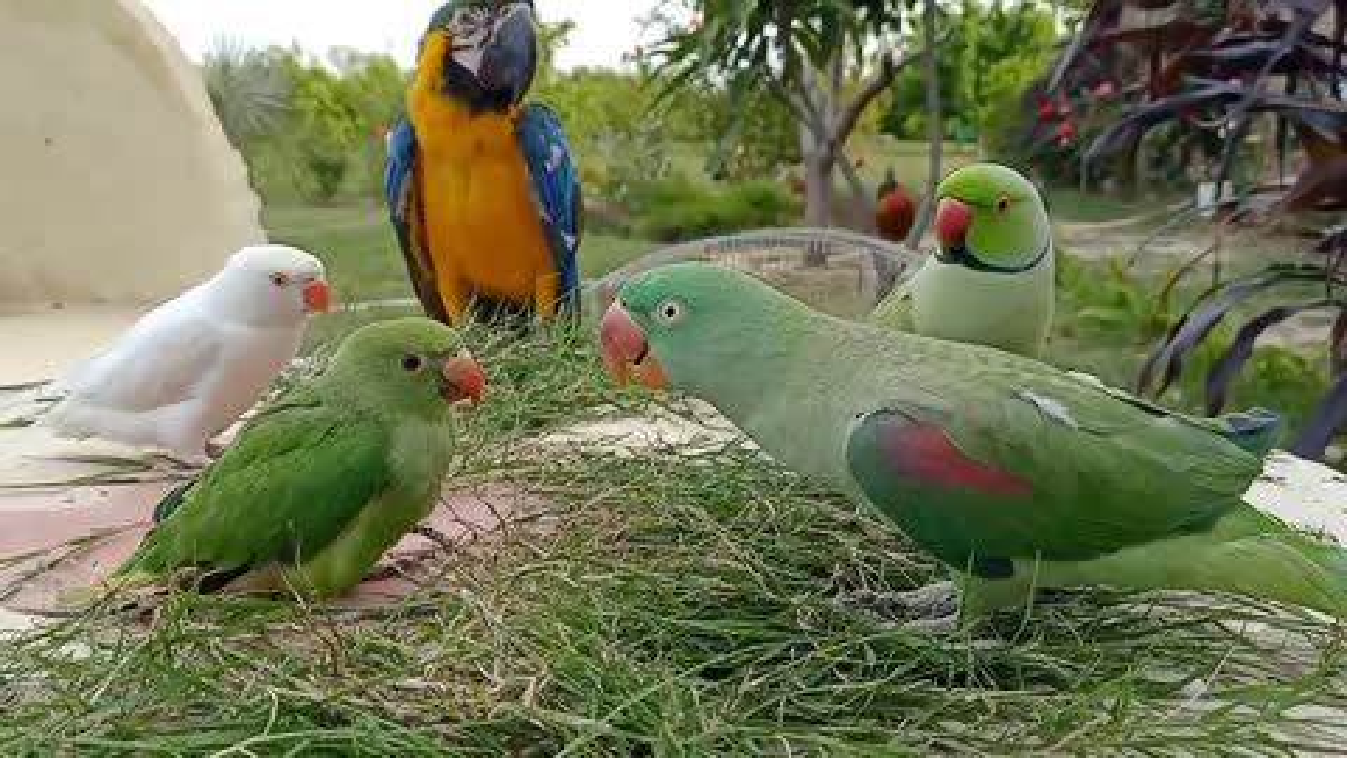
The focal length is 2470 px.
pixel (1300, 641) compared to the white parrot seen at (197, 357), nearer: pixel (1300, 641)
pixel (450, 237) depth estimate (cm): 161
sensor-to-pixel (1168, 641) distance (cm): 102
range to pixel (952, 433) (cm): 97
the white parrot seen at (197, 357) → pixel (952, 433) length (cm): 46
